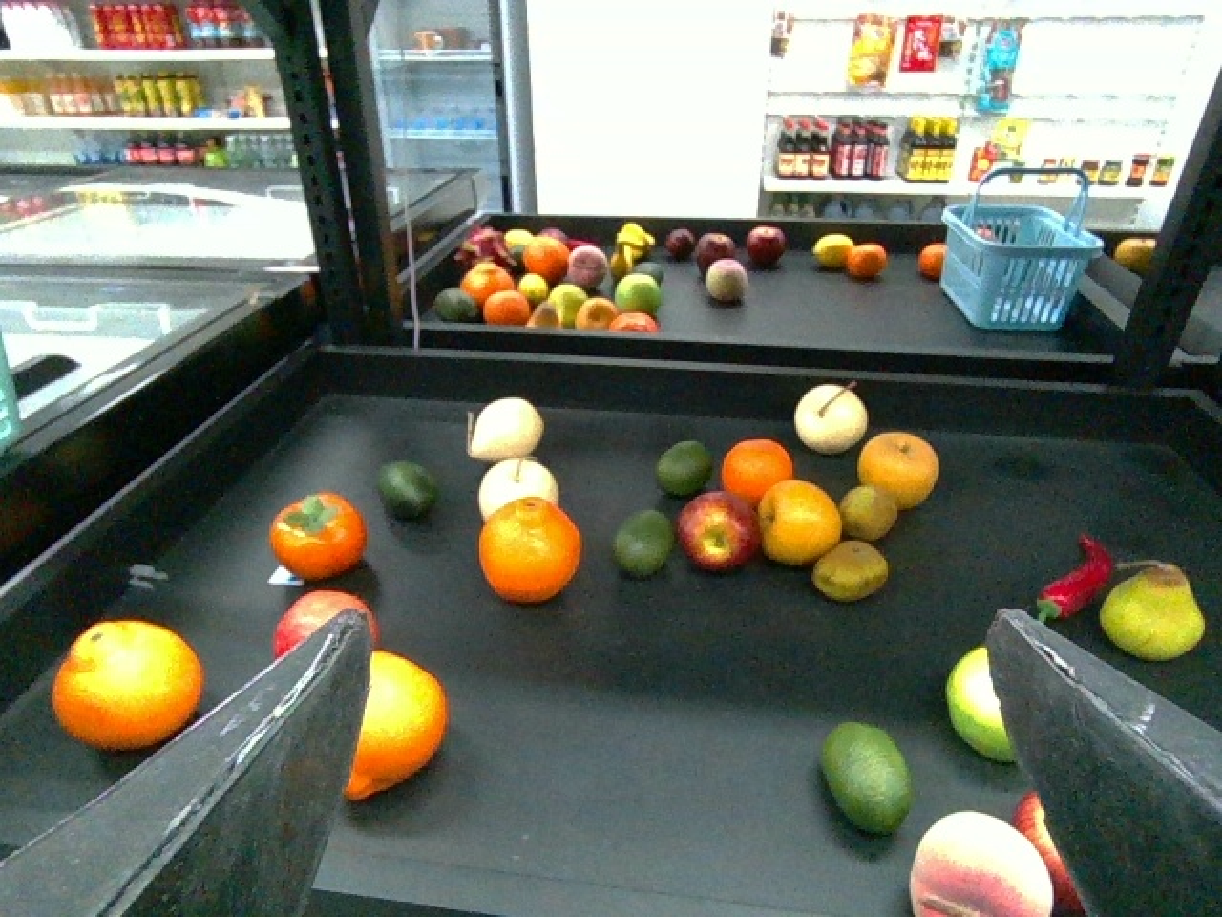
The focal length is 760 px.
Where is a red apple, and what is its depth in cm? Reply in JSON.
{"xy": [718, 526], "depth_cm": 73.7}
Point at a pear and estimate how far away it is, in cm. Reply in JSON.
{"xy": [1152, 619], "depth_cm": 62.1}
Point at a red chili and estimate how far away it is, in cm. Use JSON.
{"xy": [1066, 593], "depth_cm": 68.6}
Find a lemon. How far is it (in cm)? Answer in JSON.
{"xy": [833, 247], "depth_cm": 163.8}
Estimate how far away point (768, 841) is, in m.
0.514
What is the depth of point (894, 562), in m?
0.765
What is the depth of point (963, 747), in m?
0.571
